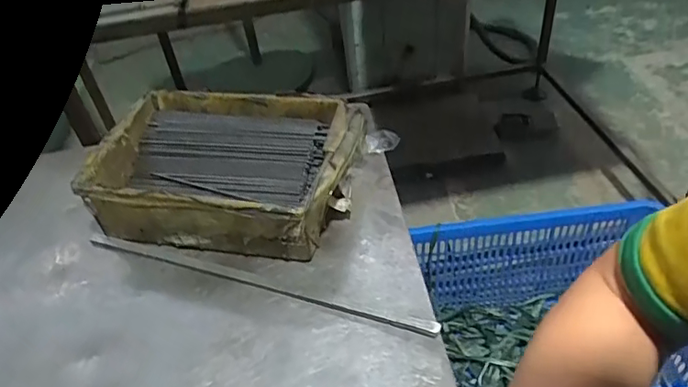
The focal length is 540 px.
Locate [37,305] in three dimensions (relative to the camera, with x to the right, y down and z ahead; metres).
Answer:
(-0.288, 0.105, 0.505)

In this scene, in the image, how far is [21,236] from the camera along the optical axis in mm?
581

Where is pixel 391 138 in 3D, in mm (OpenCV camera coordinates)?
(54, -64, 617)

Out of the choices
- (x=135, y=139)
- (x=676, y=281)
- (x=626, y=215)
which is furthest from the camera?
(x=626, y=215)

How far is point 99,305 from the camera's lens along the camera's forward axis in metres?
0.501

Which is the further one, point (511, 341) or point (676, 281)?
point (511, 341)

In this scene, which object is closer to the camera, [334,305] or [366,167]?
[334,305]

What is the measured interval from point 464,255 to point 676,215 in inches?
34.46

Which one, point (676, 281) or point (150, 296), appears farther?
point (150, 296)

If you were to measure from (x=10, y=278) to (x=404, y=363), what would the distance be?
395 mm

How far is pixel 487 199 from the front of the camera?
154.8cm

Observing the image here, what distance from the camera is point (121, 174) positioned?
58.2 cm

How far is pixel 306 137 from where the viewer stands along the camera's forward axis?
23.02 inches

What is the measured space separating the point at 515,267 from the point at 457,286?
0.137m

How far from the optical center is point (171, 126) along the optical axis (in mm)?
639

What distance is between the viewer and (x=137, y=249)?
54.8 cm

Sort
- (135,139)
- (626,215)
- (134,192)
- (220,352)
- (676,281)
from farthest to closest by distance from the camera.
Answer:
1. (626,215)
2. (135,139)
3. (134,192)
4. (220,352)
5. (676,281)

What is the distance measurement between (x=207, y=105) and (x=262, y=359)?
0.321 meters

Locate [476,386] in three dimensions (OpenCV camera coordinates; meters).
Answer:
(0.268, 0.391, 1.089)

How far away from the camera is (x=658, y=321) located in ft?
1.054

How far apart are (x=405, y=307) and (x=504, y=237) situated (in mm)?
729

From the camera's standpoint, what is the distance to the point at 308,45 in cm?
253.1

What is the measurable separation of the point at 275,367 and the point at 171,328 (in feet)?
0.350
